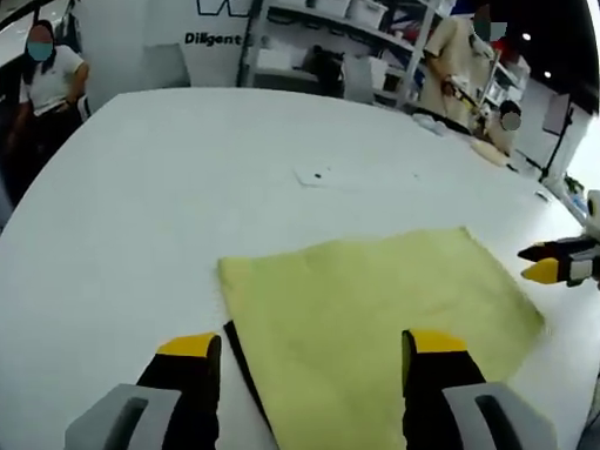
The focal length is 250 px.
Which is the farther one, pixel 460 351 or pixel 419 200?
pixel 419 200

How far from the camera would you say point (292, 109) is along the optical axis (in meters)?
0.62

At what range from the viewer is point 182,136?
0.39m

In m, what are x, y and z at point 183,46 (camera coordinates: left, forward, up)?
(1.067, 1.635, 1.594)

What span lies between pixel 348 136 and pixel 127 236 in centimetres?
48.1

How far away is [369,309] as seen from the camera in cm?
19.9

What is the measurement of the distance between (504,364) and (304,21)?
2.73m

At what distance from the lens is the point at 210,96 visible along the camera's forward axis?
24.07 inches

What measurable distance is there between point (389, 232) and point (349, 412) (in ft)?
0.72

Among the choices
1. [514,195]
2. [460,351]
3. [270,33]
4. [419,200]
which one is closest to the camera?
[460,351]

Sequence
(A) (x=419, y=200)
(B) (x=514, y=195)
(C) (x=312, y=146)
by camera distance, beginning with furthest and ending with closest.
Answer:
(B) (x=514, y=195), (C) (x=312, y=146), (A) (x=419, y=200)

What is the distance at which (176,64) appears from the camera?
134.8 centimetres

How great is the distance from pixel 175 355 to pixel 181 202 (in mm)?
214

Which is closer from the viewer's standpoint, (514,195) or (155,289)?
(155,289)

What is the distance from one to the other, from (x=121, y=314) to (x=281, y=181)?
252mm

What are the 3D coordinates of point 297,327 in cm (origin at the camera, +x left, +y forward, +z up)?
(0.2, 17.5, -7.6)

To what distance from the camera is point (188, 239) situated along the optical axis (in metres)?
0.23

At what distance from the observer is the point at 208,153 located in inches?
14.03

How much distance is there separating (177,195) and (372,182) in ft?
0.95

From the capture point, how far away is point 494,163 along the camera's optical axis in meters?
0.86

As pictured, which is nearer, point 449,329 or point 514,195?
point 449,329

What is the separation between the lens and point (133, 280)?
0.578 ft

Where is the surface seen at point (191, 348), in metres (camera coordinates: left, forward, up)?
(0.044, 0.086, -0.050)
